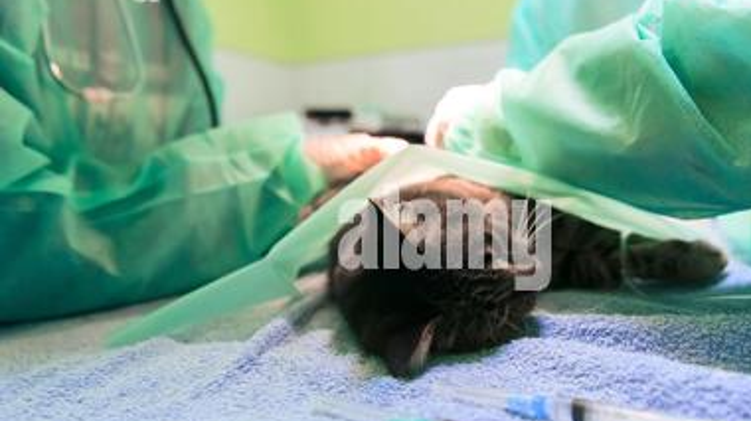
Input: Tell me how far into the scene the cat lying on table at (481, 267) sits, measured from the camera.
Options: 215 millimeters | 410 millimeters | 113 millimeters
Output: 410 millimeters
